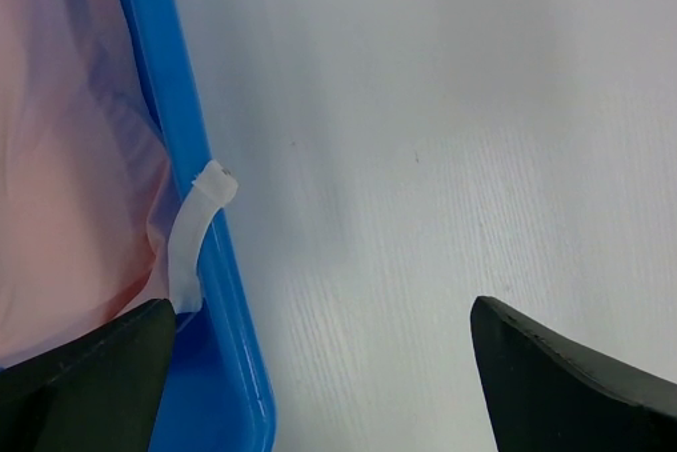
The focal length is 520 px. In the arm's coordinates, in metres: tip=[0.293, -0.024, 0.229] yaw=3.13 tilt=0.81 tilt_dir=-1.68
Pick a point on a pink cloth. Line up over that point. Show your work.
Pink cloth: pixel (31, 154)
Going straight down, the gripper lands at: (294, 253)
Offset right in the picture ≈ -0.140 m
Offset up in the picture ≈ 0.059 m
Picture right, in the arm's axes = (cos(yaw), sin(yaw)) = (cos(3.13), sin(3.13)) = (-1.000, 0.012)
Picture up, in the arm's axes = (-sin(yaw), cos(yaw)) = (-0.012, -1.000)
Move = offset right × picture right + offset up × picture up = -0.140 × (-1.000, 0.012) + 0.059 × (-0.012, -1.000) = (0.139, -0.061) m
Target = tip + move = (0.293, -0.024) + (0.139, -0.061) = (0.432, -0.085) m
Length of the move = √(0.139² + (-0.061)²) = 0.152 m
Lined up to begin with (within 0.02 m)? 0.152 ≥ 0.02, so no
